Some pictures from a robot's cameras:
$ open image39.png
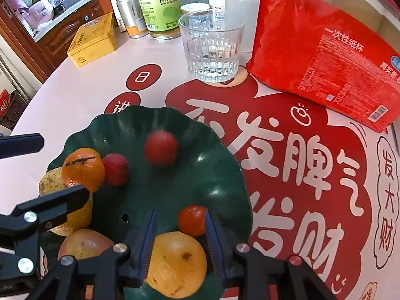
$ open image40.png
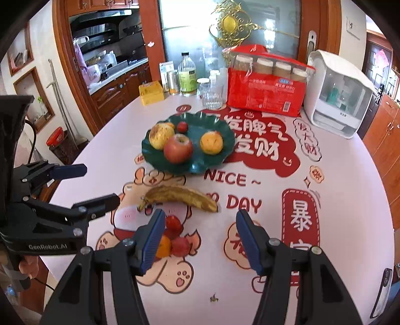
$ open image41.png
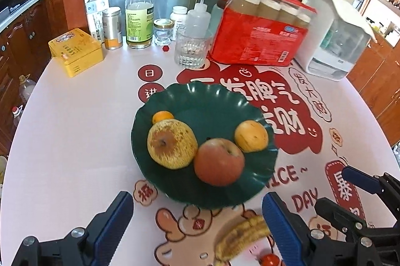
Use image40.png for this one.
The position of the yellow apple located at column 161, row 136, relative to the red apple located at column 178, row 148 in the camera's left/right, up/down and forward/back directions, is 4.6 cm left, 3.4 cm up and 3.2 cm forward.
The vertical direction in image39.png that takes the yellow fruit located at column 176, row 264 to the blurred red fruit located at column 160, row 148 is up.
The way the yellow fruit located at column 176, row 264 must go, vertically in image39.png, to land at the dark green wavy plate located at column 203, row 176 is up.
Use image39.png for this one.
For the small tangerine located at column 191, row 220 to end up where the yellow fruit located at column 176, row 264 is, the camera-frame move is 1.2 cm left, 2.2 cm down and 3.4 cm back.
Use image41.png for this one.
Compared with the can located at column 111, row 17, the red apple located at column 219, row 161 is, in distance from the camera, closer.
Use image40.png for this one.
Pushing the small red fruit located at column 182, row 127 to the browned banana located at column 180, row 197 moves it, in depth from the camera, closer
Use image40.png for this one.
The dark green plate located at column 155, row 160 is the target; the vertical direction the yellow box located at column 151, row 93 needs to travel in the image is down.
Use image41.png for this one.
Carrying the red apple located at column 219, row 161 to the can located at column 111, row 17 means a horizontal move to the left in the frame.
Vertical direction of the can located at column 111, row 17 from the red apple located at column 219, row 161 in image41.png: up
